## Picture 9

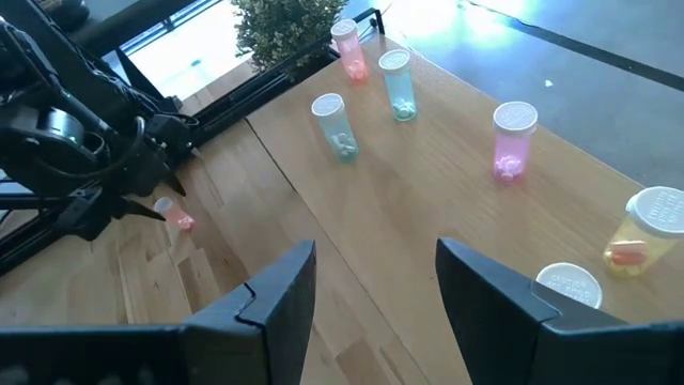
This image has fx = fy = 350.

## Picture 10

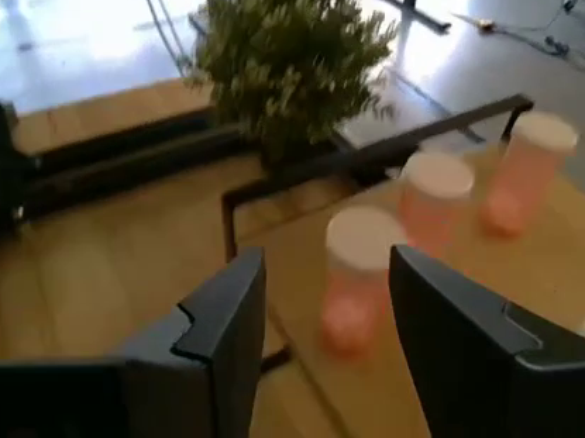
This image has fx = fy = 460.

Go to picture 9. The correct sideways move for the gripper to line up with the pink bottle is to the right.
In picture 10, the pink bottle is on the right.
